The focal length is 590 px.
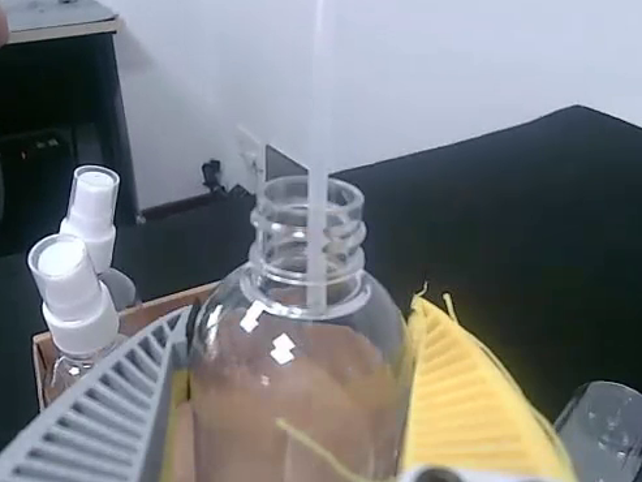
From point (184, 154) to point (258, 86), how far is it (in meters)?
0.502

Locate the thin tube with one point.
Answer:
(322, 106)

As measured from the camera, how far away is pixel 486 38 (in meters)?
0.885

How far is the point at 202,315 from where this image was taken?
11.9 centimetres

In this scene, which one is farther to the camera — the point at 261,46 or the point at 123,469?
the point at 261,46

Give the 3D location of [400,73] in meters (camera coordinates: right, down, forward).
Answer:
(0.141, -0.299, 1.058)

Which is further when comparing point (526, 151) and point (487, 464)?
point (526, 151)

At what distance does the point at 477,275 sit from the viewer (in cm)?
46.8

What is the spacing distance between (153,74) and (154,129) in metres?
0.169

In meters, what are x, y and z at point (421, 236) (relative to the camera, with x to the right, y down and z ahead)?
(0.086, -0.004, 0.520)

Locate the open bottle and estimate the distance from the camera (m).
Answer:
[292,391], 0.107 m

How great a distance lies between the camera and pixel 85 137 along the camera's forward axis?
1668mm

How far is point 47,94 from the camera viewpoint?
1554mm

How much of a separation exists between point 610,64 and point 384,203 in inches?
15.15

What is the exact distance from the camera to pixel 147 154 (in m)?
1.827

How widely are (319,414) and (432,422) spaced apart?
20mm

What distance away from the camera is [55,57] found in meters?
1.525

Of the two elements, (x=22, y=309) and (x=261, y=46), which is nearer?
(x=22, y=309)

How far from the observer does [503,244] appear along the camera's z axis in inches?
20.13
